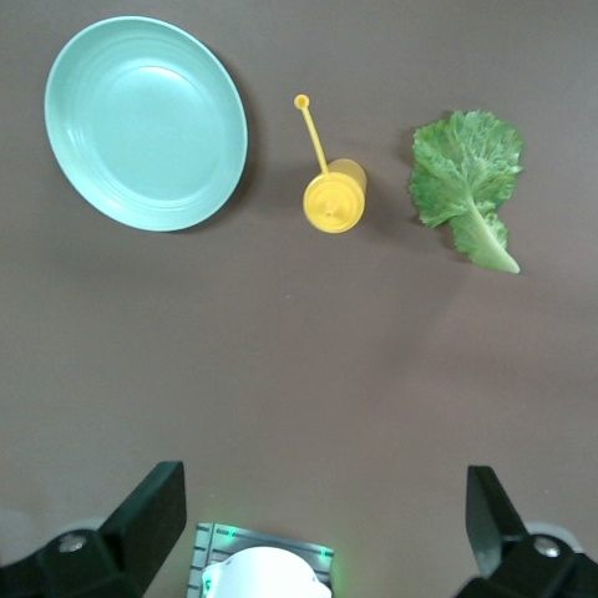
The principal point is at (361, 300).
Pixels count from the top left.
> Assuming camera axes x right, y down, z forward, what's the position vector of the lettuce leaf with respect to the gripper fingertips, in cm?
(11.6, -20.8, 31.7)
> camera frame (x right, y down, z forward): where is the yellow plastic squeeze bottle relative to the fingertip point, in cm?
(-0.9, -14.2, 19.9)
